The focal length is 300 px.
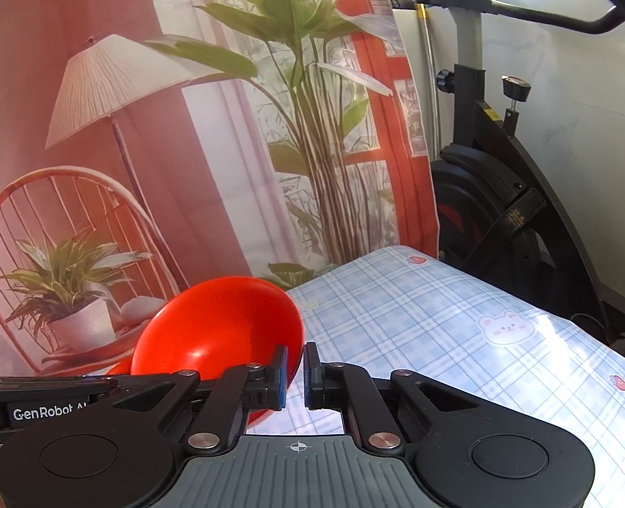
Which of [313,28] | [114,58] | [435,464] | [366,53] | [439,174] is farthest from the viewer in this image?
[439,174]

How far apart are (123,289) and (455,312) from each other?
0.50 m

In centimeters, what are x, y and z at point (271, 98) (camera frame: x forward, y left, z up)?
(42.8, 5.9, 24.0)

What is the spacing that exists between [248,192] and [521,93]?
1.667 feet

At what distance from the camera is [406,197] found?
1.860 feet

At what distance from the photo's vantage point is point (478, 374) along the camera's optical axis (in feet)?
0.76

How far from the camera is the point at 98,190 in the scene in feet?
1.25

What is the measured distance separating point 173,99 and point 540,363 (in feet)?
1.79

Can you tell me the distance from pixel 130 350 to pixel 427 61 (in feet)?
3.70

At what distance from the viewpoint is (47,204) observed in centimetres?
34.6

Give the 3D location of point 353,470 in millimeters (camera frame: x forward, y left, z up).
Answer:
(45, -8, -39)

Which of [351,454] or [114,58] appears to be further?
[114,58]

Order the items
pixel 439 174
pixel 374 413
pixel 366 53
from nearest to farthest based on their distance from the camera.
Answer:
pixel 374 413, pixel 366 53, pixel 439 174

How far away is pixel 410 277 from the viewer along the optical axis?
384 mm

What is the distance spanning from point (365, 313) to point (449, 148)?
48.6cm

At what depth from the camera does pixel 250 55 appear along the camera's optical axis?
1.272ft

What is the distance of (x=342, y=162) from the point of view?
0.51m

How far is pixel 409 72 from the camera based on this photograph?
483 mm

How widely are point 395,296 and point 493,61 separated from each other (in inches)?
30.74

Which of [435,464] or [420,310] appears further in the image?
[420,310]

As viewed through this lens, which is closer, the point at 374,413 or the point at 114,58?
the point at 374,413

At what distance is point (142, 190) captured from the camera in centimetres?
40.9

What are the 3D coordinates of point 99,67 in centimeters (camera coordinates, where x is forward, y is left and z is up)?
(30.5, 30.0, 28.1)
